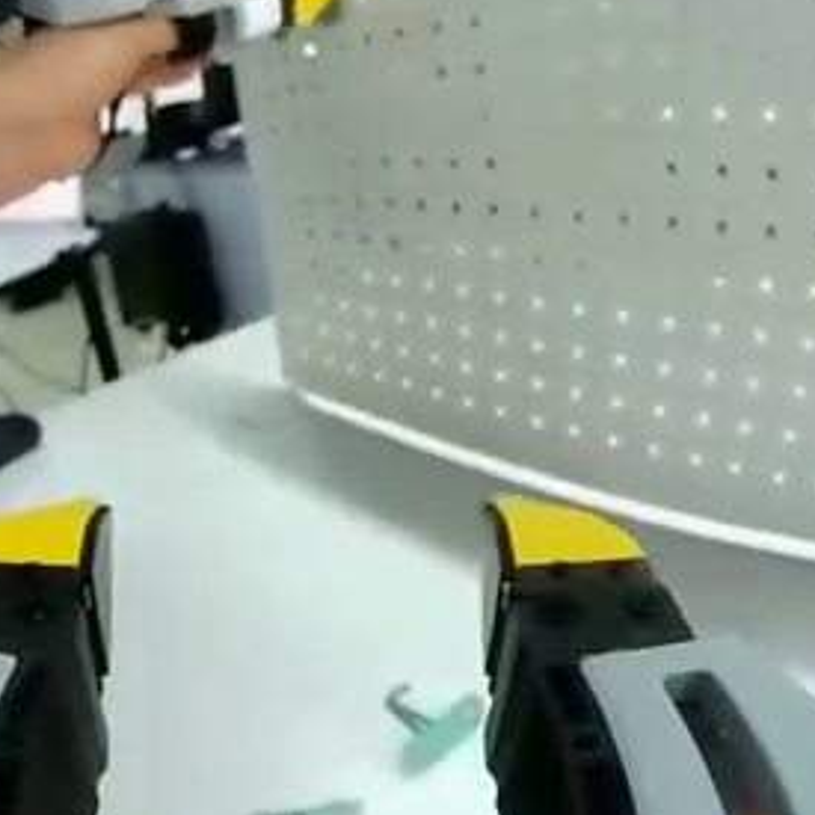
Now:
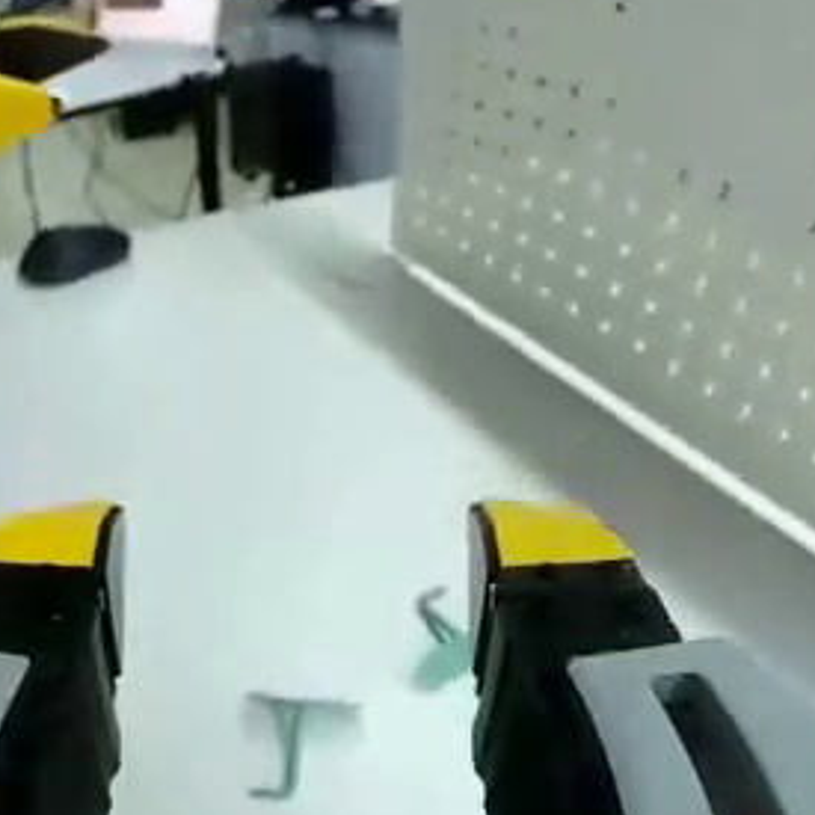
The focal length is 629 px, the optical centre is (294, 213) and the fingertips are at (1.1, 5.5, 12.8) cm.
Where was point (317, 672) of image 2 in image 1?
[313, 779]
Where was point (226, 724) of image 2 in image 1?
out of view
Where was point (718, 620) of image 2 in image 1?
[718, 623]
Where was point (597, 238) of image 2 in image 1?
[473, 333]
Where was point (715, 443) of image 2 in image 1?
[633, 485]
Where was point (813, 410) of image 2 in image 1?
[716, 429]
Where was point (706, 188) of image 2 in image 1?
[563, 263]
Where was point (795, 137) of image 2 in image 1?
[640, 188]
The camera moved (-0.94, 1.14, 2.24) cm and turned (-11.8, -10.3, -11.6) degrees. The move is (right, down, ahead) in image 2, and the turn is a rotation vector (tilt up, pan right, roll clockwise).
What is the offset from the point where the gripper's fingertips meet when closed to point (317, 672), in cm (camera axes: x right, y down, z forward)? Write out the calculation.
Match in image 1: (313, 779)
Lens distortion: too large to triangulate
Depth ≈ 19.6 cm
Right of the camera ≈ 0.9 cm
Down from the camera ≈ 17.8 cm
From the fingertips = (right, down, depth) - fingertips = (0.9, 17.8, 19.6) - (1.1, 5.5, 12.8) = (-0.2, 12.3, 6.8) cm
If I closed now, would that point be between the fingertips? no
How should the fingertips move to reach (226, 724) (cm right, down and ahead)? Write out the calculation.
Match in image 1: out of view, so can't triangulate
Depth ≈ 17.3 cm
Right of the camera ≈ -2.5 cm
Down from the camera ≈ 18.8 cm
From the fingertips = (right, down, depth) - fingertips = (-2.5, 18.8, 17.3) - (1.1, 5.5, 12.8) = (-3.6, 13.3, 4.5) cm
If I closed now, would that point be between the fingertips? no
